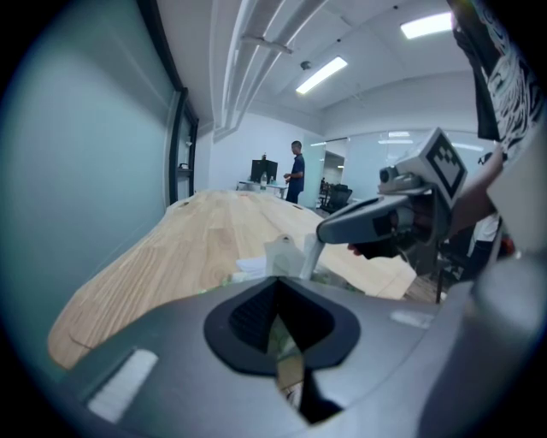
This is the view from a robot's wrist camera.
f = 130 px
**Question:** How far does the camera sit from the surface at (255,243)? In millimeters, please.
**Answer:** About 331 mm

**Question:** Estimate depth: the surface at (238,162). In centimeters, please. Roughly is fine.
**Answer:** About 312 cm

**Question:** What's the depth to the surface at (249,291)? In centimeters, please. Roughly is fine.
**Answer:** About 8 cm

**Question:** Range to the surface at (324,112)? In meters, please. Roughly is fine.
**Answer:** About 3.67 m

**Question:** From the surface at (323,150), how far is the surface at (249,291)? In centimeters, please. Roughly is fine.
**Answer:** About 489 cm

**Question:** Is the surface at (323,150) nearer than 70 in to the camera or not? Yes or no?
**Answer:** No

